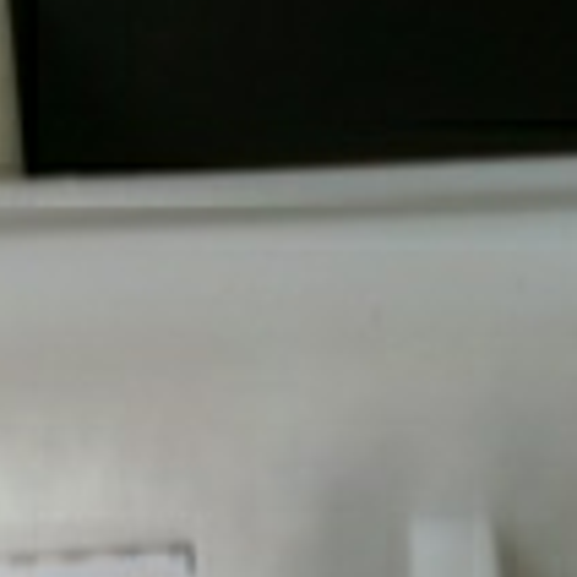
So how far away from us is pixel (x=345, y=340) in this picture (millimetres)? 105 mm.
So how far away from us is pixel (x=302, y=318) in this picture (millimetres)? 105 mm.
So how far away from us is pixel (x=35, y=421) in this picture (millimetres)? 111 mm.
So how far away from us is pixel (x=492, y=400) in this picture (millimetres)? 105 mm.
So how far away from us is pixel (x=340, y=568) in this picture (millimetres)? 112 mm.
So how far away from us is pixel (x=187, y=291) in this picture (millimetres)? 106 mm.
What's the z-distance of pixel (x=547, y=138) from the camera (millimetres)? 151 mm.
